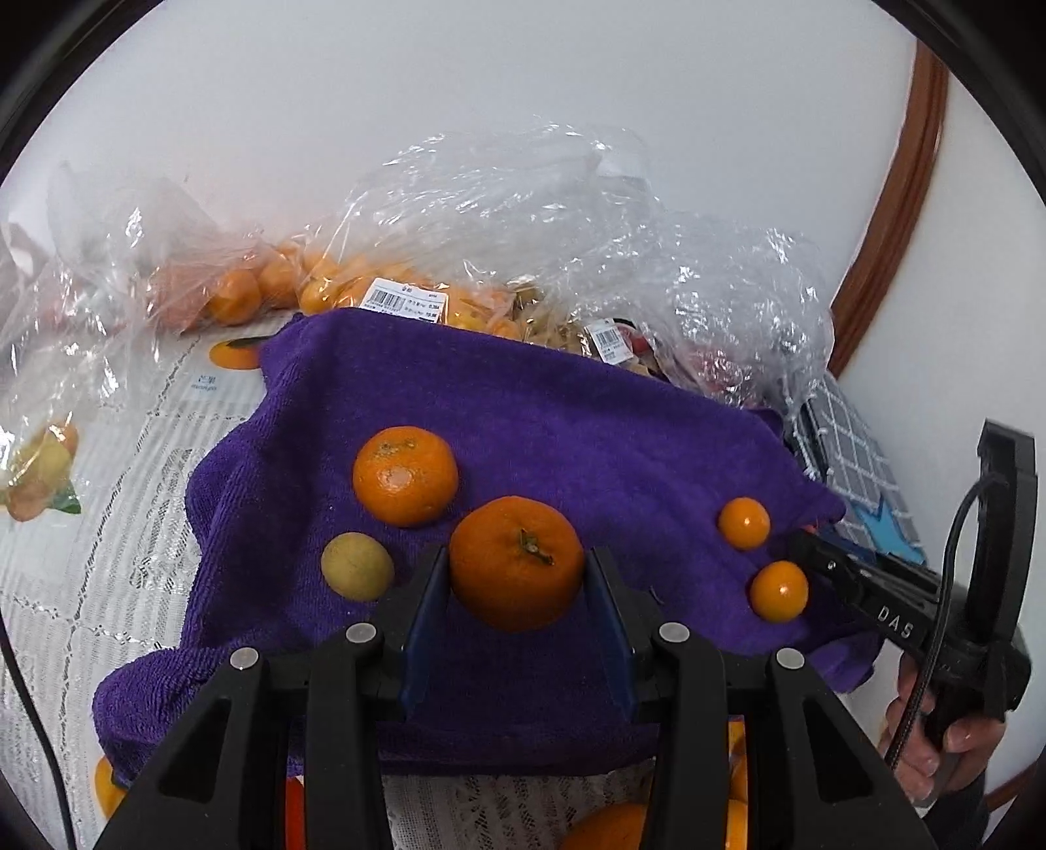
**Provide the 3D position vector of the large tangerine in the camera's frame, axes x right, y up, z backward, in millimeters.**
(0, -29, -103)

